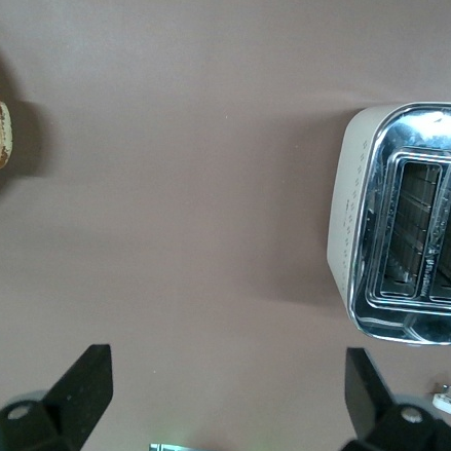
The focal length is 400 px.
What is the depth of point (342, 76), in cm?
53.6
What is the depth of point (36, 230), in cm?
59.9
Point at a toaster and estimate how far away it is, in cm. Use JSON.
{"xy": [430, 176], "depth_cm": 40.8}
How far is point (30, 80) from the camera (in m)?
0.548
